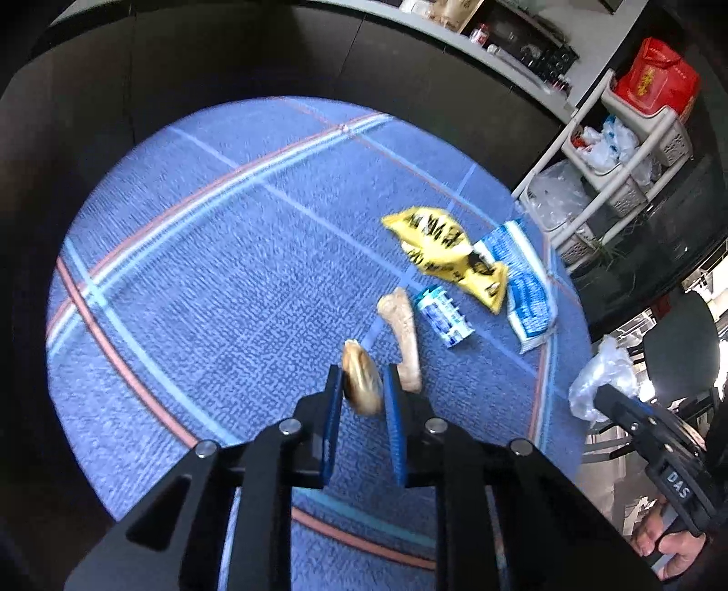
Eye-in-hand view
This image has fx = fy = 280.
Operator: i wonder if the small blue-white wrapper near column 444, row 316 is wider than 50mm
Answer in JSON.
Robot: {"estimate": false}
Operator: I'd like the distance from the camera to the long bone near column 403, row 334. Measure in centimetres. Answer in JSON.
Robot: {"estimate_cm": 16.0}
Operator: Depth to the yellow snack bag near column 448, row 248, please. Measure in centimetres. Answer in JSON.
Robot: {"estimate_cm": 19.4}
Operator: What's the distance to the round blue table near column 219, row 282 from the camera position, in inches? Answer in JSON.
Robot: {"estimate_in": 5.9}
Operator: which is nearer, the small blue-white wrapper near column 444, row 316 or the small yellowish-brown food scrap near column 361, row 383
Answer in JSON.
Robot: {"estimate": "small yellowish-brown food scrap"}
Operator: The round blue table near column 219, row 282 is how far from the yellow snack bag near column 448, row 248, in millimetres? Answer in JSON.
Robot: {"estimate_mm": 156}
